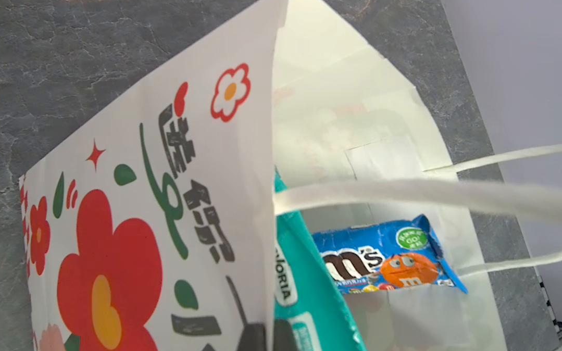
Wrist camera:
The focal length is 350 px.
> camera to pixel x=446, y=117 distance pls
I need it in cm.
63.4 cm
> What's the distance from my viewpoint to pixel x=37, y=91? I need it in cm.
31.5 cm
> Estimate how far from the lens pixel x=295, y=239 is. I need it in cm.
11.9 cm
